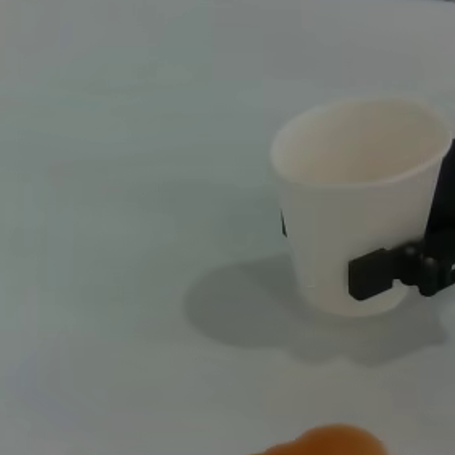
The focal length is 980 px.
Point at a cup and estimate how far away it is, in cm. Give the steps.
Position in the image: (357, 163)
Endpoints: (314, 305), (375, 99)
Span in pixels = √((375 − 314)² + (305 − 99)²) = 215 px
Actual span ≈ 10.1 cm
Distance = focal length × actual span / span in pixels = 980 × 10.1 / 215 = 46.0 cm
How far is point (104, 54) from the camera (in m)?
0.747
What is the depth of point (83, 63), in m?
0.730
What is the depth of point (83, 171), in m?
0.607
